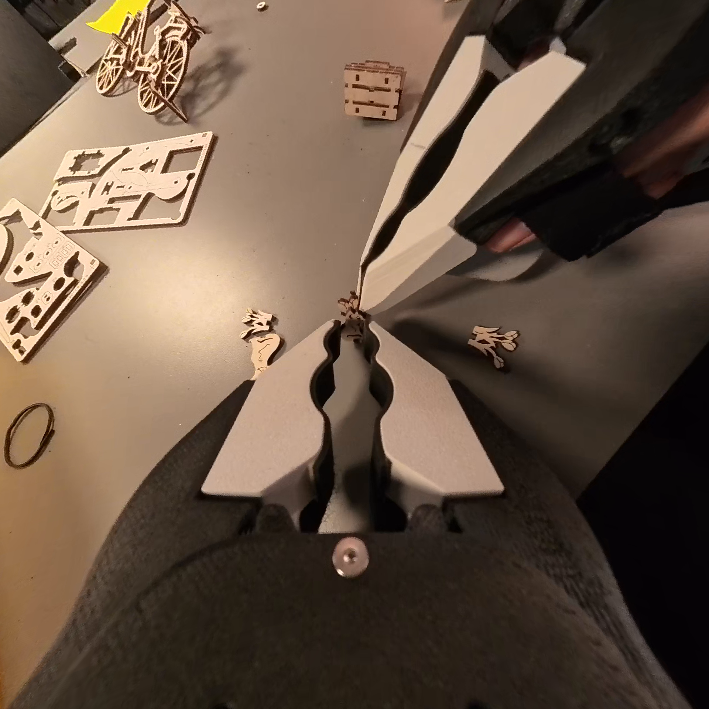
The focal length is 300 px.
Query: Please compare the bicycle model seen at x=147, y=57 and the small crate seen at x=374, y=90 and say which is nearer to the camera.
1) the small crate
2) the bicycle model
Result: 1)
Query: Which is nearer to the camera, would you say: the spot at pixel x=65, y=197 or the grey table seen at x=268, y=237?
1) the grey table seen at x=268, y=237
2) the spot at pixel x=65, y=197
Result: 1)
Query: Compute the depth of the spot at pixel x=373, y=182 in camera coordinates.
1) 0.19 m
2) 0.13 m
3) 0.42 m
4) 0.28 m
Result: 1)
